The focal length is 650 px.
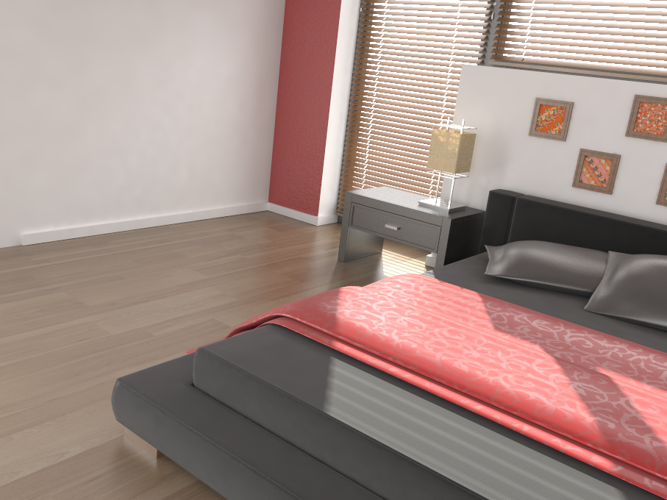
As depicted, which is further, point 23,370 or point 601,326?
point 601,326

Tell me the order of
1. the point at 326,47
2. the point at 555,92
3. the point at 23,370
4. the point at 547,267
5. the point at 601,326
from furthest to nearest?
the point at 326,47 > the point at 555,92 > the point at 547,267 > the point at 601,326 > the point at 23,370

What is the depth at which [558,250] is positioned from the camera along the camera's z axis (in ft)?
9.41

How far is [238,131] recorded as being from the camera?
4539 millimetres

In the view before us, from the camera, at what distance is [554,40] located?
3648 millimetres

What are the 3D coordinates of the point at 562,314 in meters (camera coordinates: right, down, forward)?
(0.87, 0.25, 2.50)

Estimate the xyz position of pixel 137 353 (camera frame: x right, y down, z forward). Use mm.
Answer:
(-744, 391, 2458)

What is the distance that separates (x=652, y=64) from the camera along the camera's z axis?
335cm

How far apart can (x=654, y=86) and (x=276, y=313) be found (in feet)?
7.19

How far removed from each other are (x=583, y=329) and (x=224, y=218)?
289 cm

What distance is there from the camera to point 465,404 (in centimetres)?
168

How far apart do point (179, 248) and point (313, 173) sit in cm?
125

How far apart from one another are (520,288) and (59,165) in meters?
2.51

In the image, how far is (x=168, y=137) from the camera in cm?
409

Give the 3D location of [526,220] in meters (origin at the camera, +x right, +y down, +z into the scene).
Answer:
(1.00, -0.15, 3.40)

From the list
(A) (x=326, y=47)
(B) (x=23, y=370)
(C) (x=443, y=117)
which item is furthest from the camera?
(A) (x=326, y=47)

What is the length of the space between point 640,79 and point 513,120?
648 millimetres

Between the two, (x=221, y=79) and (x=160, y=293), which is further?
(x=221, y=79)

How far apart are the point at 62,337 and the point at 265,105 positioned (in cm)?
262

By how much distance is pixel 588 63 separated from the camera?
3553mm

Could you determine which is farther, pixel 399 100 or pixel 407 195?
pixel 399 100

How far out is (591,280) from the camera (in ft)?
8.89

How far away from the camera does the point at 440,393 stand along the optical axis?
5.65ft
